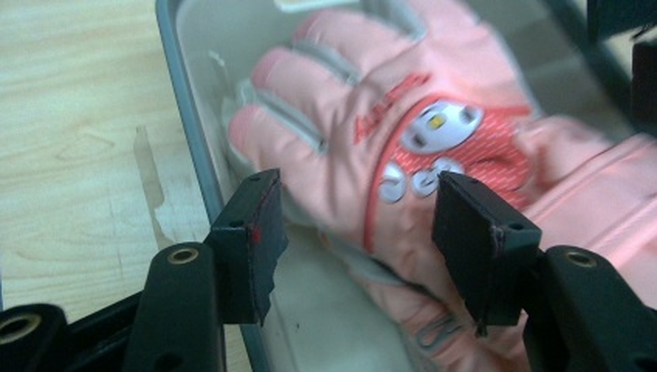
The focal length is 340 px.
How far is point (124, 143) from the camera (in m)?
0.204
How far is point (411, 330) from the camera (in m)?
0.115
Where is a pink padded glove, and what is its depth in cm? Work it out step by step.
Pixel: (392, 104)
Edge pixels: (347, 261), (521, 80)
Apparent size = sqrt((521 - 347)^2 + (261 - 80)^2) = 251 px
Physical size ≈ 8.7 cm
Distance from the camera = focal length * physical size / apparent size = 340 * 8.7 / 251 = 11.8 cm
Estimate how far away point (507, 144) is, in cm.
11.1
